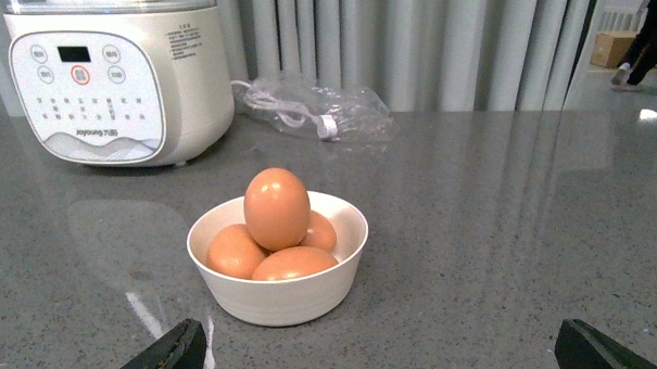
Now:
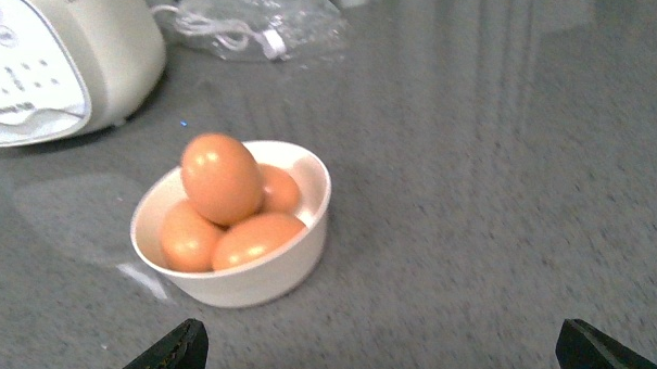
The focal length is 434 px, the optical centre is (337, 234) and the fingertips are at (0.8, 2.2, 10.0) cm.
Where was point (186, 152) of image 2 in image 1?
[253, 179]
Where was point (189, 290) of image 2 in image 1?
[223, 297]
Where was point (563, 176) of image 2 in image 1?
[573, 271]
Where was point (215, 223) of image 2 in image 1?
[261, 245]
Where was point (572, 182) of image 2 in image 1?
[582, 278]
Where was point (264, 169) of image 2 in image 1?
[309, 214]
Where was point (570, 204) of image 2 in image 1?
[579, 294]
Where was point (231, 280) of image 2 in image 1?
[267, 291]
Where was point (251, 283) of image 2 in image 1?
[280, 302]
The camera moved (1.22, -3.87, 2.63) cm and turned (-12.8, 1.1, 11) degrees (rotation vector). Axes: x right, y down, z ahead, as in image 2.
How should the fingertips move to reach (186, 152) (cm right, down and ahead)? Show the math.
Same point in image 1: (253, 179)
Lens distortion: small
Without the rotation = (253, 179) rotated by (12.8, -1.1, -11) degrees = (221, 95)
Shift in y = 95 - 152 = -57 px
Pixels from centre = 95 - 234 = -139 px
Depth = (focal length · move down - pixels from centre · move ahead) / shift = (434 · (-3.87) - (-139) · 2.63) / (-57) = (-1679.58 - (-365.57)) / (-57) = -1314.01 / (-57) = 23.1 cm
Right of the camera = (x - centre x) · depth / focal length = (186 - 337) · 23.1 / 434 = -8.0 cm
Down from the camera = (y - centre y) · depth / focal length = (152 - 234) · 23.1 / 434 = -4.4 cm
Offset = (right, down, depth) - fingertips = (-8.0, -4.4, 23.1) - (0.8, 2.2, 10.0) = (-8.8, -6.6, 13.1) cm
Between the fingers? no
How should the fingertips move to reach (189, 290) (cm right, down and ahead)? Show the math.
Same point in image 1: (223, 297)
Lens distortion: small
Without the rotation = (223, 297) rotated by (12.8, -1.1, -11) degrees = (220, 221)
Shift in y = 221 - 290 = -69 px
Pixels from centre = 221 - 234 = -13 px
Depth = (focal length · move down - pixels from centre · move ahead) / shift = (434 · (-3.87) - (-13) · 2.63) / (-69) = (-1679.58 - (-34.19)) / (-69) = -1645.39 / (-69) = 23.8 cm
Right of the camera = (x - centre x) · depth / focal length = (189 - 337) · 23.8 / 434 = -8.1 cm
Down from the camera = (y - centre y) · depth / focal length = (290 - 234) · 23.8 / 434 = 3.1 cm
Offset = (right, down, depth) - fingertips = (-8.1, 3.1, 23.8) - (0.8, 2.2, 10.0) = (-8.9, 0.9, 13.8) cm
Between the fingers? no
